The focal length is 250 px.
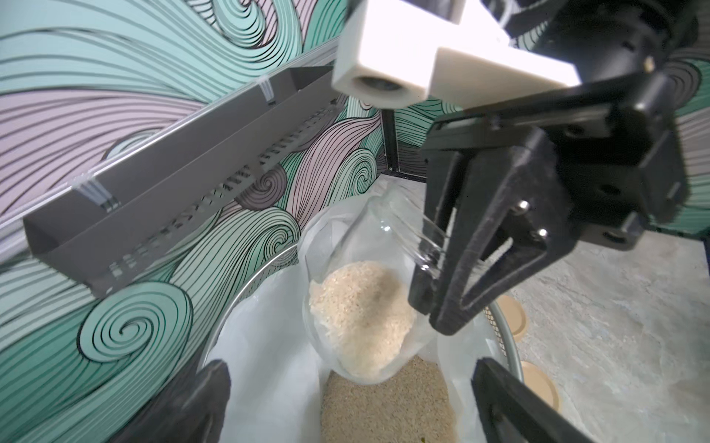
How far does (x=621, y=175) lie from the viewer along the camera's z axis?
0.306ft

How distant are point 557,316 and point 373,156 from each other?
1.958 feet

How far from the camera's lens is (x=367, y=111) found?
0.724 metres

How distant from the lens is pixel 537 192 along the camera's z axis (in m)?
0.103

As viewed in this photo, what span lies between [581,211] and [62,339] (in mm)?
573

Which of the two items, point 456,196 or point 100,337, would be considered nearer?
point 456,196

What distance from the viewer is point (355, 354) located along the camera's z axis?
0.173 metres

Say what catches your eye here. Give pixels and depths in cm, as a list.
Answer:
- moldy rice (360, 315): 17.3 cm

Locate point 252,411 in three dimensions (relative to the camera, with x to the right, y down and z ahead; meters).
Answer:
(-0.096, 0.169, 0.242)

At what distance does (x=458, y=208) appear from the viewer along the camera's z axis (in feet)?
0.378

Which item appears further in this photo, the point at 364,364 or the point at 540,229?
the point at 364,364

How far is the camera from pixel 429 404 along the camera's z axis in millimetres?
361

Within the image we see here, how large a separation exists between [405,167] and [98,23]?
2.503 ft

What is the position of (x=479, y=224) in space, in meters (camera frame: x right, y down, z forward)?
(0.053, -0.001, 0.102)

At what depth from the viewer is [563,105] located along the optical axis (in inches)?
3.73

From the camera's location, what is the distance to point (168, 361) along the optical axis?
46.5 cm

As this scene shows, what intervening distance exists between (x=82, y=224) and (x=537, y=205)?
1.433ft

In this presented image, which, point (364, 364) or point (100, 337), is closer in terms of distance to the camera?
point (364, 364)
